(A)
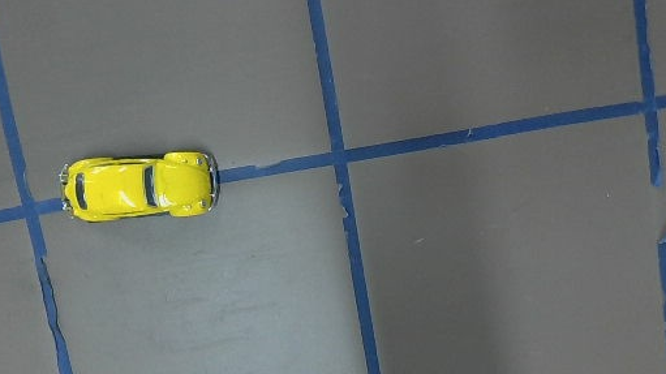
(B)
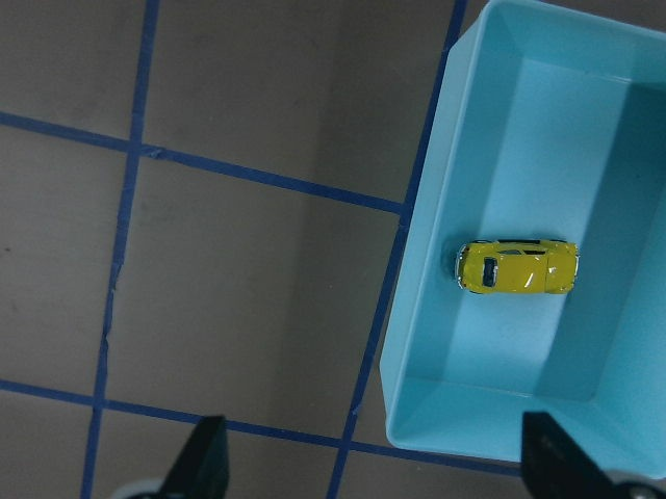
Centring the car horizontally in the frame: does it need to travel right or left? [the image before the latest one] right
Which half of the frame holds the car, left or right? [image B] right
